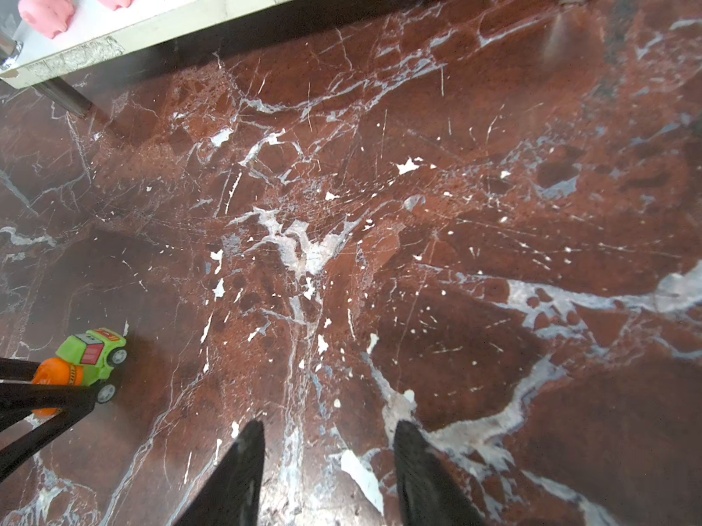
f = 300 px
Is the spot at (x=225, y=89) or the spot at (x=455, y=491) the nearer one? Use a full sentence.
Between the spot at (x=225, y=89) and the spot at (x=455, y=491), the one that comes first in depth is the spot at (x=455, y=491).
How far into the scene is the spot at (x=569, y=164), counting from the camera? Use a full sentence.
The spot at (x=569, y=164) is at a depth of 160 millimetres.
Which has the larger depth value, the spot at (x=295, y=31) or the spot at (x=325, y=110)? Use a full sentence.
Of the spot at (x=295, y=31) and the spot at (x=325, y=110), the one sitting further away is the spot at (x=295, y=31).
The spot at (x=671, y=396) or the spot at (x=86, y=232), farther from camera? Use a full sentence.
Of the pair the spot at (x=671, y=396) and the spot at (x=86, y=232), the one farther out is the spot at (x=86, y=232).
